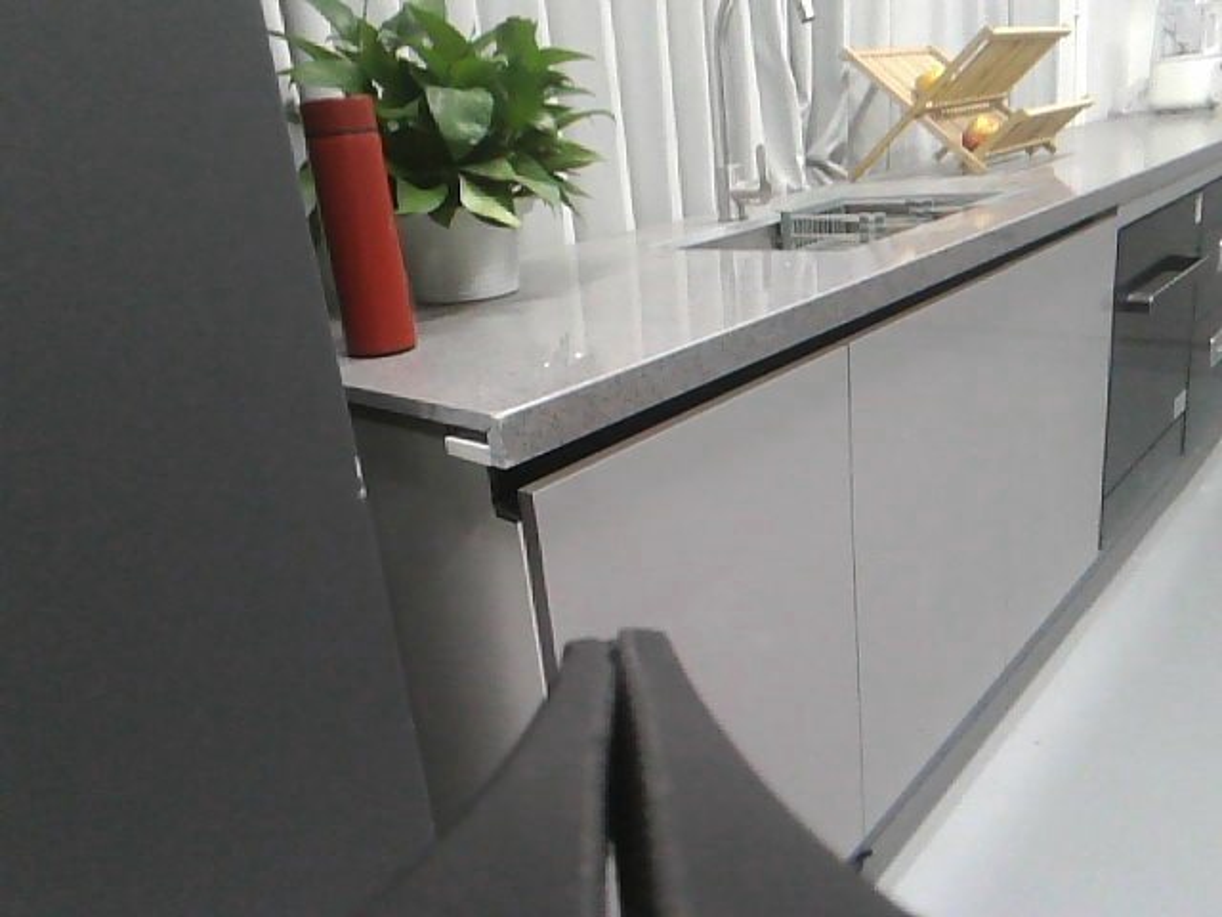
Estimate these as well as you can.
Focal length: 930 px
How far should the jaws open to grab the red bottle?
=> about 0.06 meters
Can you see whether the red bottle or the faucet is farther from the camera?
=> the faucet
I need the length of the red bottle.
=> about 0.23 meters
From where this photo was taken, how far away is the plant?
=> about 0.99 meters
Could you estimate how far the dish rack at (974, 86) is from the camera?
=> about 2.03 meters
Report the point-to-point distance between the plant at (472, 113) and the dish rack at (974, 86).
=> about 1.45 meters
